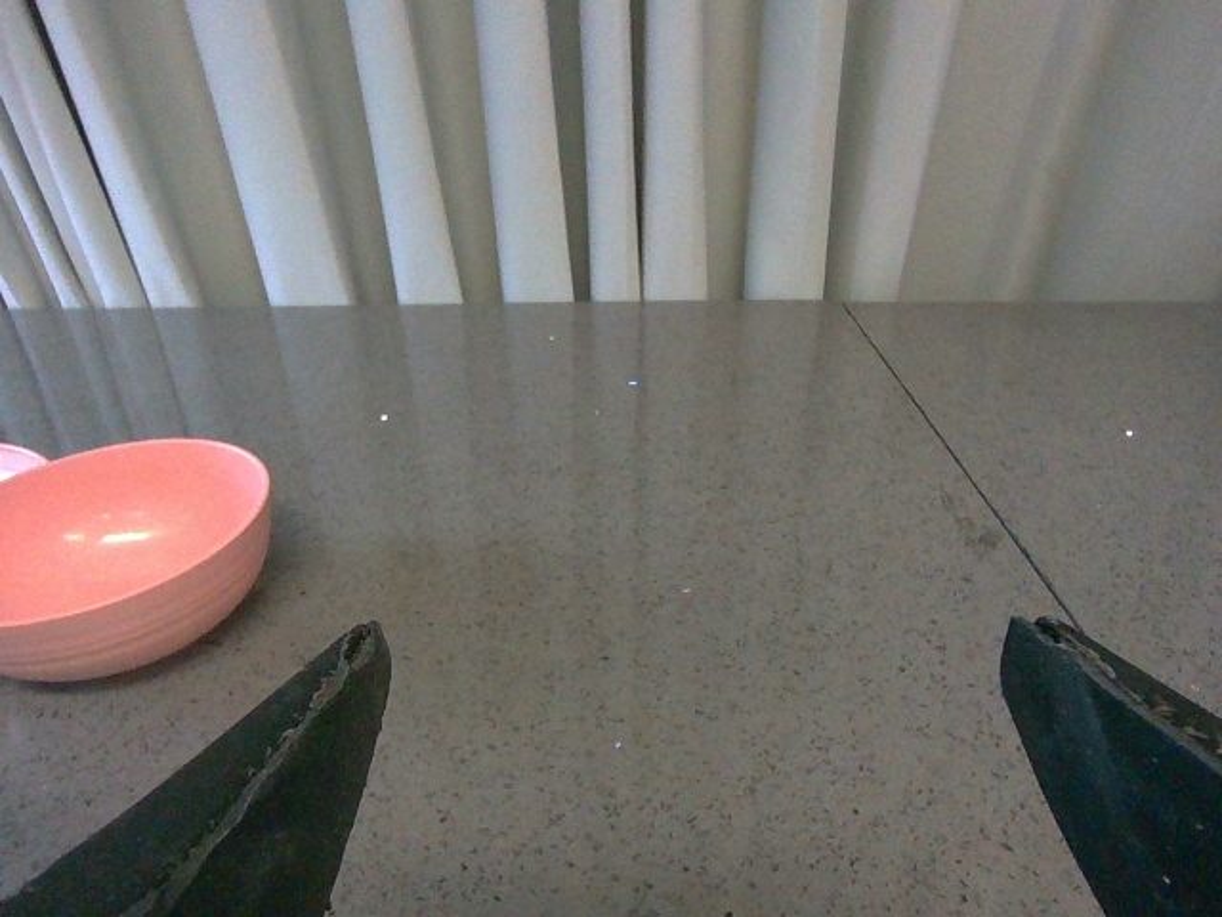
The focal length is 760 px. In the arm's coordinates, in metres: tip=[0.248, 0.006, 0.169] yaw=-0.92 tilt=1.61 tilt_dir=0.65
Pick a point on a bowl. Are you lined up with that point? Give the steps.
Bowl: pixel (117, 554)
Spot straight below the gripper: below the picture
Error right in the picture ≈ -0.240 m
Error up in the picture ≈ 0.211 m
Picture right, in the arm's axes = (cos(yaw), sin(yaw)) = (cos(-0.92), sin(-0.92)) = (0.606, -0.796)
Picture up, in the arm's axes = (-sin(yaw), cos(yaw)) = (0.796, 0.606)
Move = error right * picture right + error up * picture up = -0.240 * (0.606, -0.796) + 0.211 * (0.796, 0.606) = (0.023, 0.319) m
New position = tip + move = (0.248, 0.006) + (0.023, 0.319) = (0.271, 0.325) m
Length of the move = sqrt(0.023^2 + 0.319^2) = 0.320 m
Lined up (within 0.02 m)? 0.320 >= 0.02, so no
